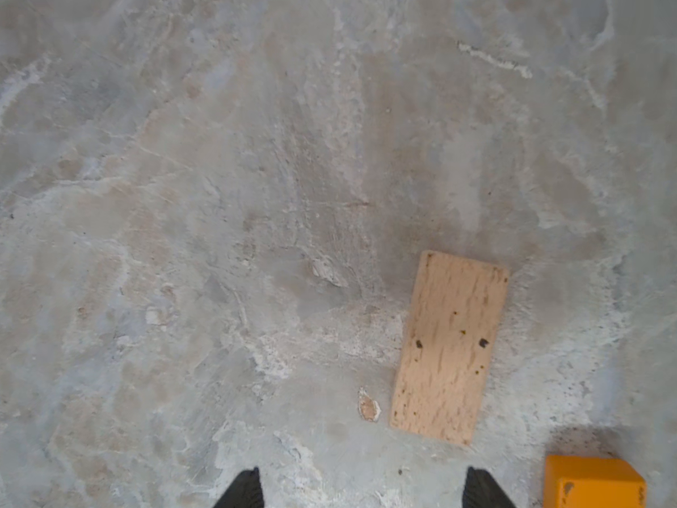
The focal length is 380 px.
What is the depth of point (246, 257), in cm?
15.0
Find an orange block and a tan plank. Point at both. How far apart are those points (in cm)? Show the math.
Orange block: pixel (594, 491), depth ≈ 13.0 cm
Tan plank: pixel (458, 294), depth ≈ 12.9 cm
Difference across the image ≈ 7.8 cm
Depth difference = 13.0 - 12.9 = 0.1 cm
Total distance = sqrt(difference across the image^2 + depth difference^2) = sqrt(7.8^2 + 0.1^2) = 7.8 cm
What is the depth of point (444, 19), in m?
0.136
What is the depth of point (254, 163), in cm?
14.7
